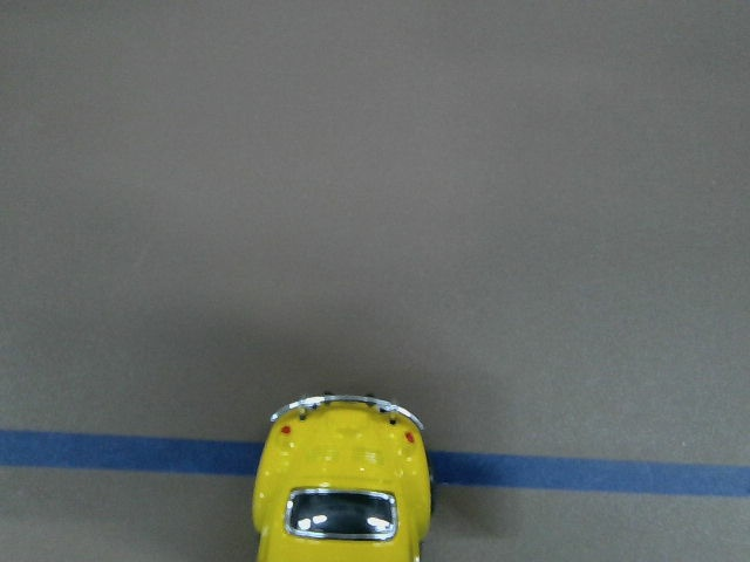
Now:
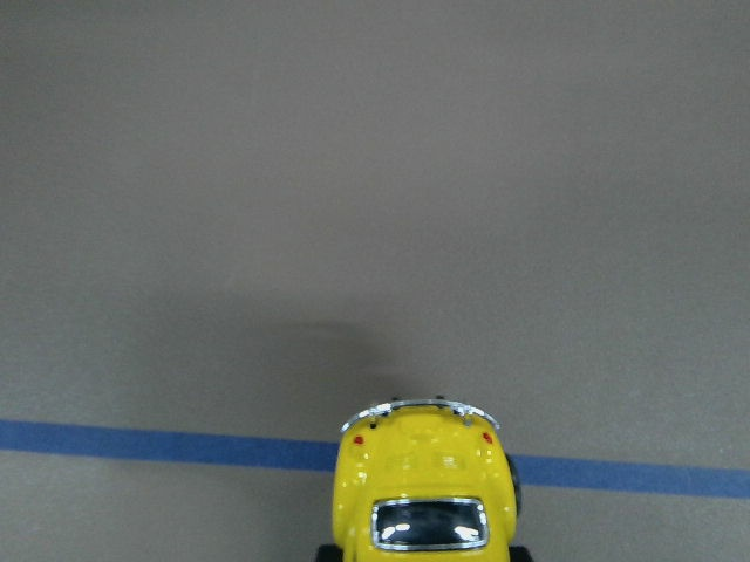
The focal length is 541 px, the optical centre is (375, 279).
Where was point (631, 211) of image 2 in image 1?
[586, 184]
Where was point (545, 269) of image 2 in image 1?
[494, 247]
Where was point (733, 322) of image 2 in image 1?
[694, 305]
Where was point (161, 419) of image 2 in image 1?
[57, 419]
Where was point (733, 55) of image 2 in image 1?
[690, 20]
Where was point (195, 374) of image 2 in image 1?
[97, 366]
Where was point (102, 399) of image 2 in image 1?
out of view
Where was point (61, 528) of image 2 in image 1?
out of view
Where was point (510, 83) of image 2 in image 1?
[455, 43]
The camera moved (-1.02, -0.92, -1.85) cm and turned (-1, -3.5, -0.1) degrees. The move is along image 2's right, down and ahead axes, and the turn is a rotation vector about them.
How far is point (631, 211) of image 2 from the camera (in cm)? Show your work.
In image 1: (586, 184)
Lens distortion: small
Without the rotation = (586, 184) rotated by (1, 3.5, 0.1) degrees = (626, 172)
Parallax in y = 172 - 211 = -39 px
Pixels from centre = 172 - 279 = -107 px
Depth = (focal length · move down - pixels from centre · move ahead) / parallax = (541 · (-0.92) - (-107) · (-1.85)) / (-39) = (-497.72 - 197.95) / (-39) = -695.67 / (-39) = 17.8 cm
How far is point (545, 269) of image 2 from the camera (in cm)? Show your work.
In image 1: (494, 247)
Lens distortion: small
Without the rotation = (494, 247) rotated by (1, 3.5, 0.1) degrees = (529, 237)
Parallax in y = 237 - 269 = -32 px
Pixels from centre = 237 - 279 = -42 px
Depth = (focal length · move down - pixels from centre · move ahead) / parallax = (541 · (-0.92) - (-42) · (-1.85)) / (-32) = (-497.72 - 77.7) / (-32) = -575.42 / (-32) = 18.0 cm
